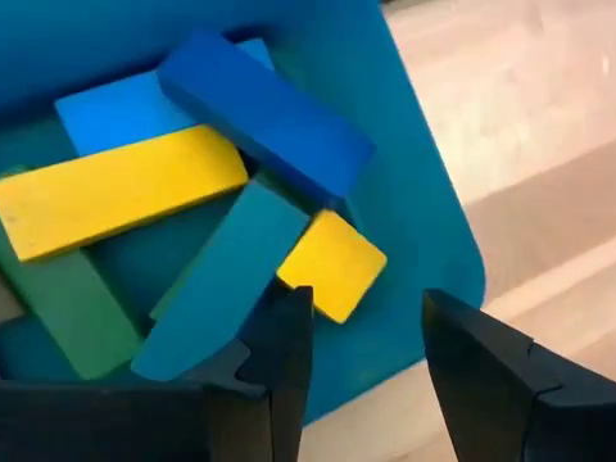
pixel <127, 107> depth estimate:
5.7 in
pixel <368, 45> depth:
4.8 in
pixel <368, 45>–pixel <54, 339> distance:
5.8 in
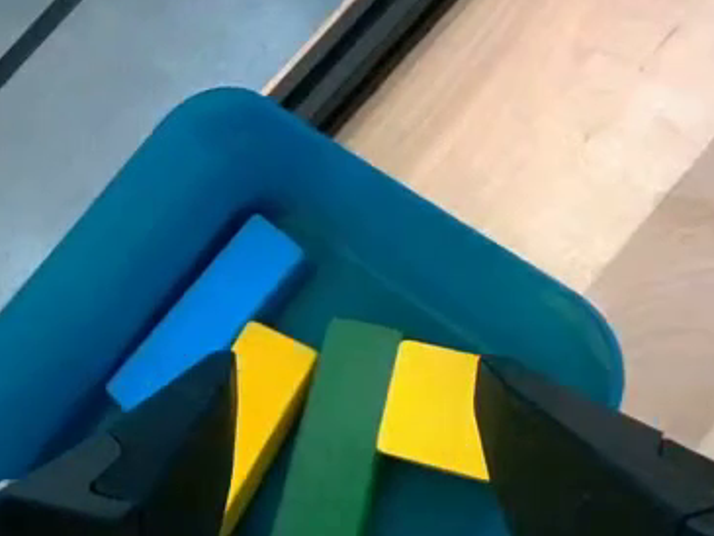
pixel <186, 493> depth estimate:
2.8 in
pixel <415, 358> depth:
7.1 in
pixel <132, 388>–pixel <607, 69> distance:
7.4 in
